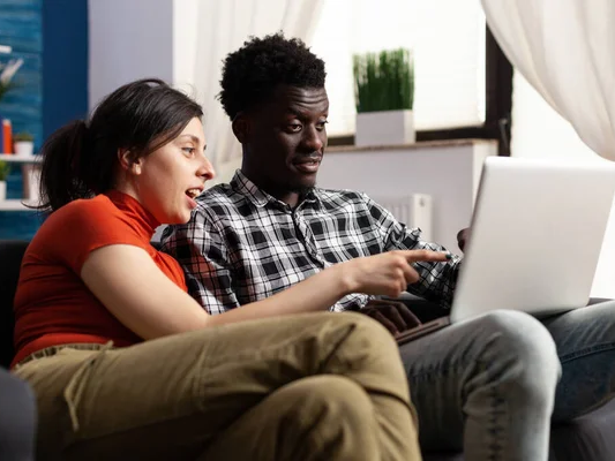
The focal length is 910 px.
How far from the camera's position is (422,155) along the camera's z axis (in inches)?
127

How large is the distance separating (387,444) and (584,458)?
0.65m

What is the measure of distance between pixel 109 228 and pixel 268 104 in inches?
25.4

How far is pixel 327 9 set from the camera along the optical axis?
3.64 m

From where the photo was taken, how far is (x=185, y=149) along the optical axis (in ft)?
5.14

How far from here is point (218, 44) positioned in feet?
12.1

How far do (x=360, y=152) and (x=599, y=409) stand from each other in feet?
5.98

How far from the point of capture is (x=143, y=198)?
153 cm

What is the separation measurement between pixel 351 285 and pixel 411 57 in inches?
78.1

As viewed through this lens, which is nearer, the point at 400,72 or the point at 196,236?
the point at 196,236

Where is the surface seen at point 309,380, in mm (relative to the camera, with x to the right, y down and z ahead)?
(3, 180, 1085)

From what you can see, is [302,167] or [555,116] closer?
[302,167]

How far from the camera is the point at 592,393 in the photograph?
62.3 inches

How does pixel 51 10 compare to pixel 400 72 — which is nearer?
pixel 400 72

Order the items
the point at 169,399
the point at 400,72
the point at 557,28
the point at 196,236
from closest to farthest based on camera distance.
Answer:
the point at 169,399
the point at 196,236
the point at 557,28
the point at 400,72

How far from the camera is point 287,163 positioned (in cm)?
186

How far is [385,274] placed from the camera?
1426 millimetres

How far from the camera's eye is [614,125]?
2596 mm

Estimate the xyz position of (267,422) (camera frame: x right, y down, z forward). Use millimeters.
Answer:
(-48, 228, 1077)

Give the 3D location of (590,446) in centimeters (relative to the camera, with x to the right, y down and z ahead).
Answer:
(50, 38, 159)

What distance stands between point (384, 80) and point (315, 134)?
4.85 ft

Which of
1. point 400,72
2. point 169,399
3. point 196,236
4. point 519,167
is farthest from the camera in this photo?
point 400,72

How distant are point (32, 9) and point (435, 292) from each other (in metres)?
3.03
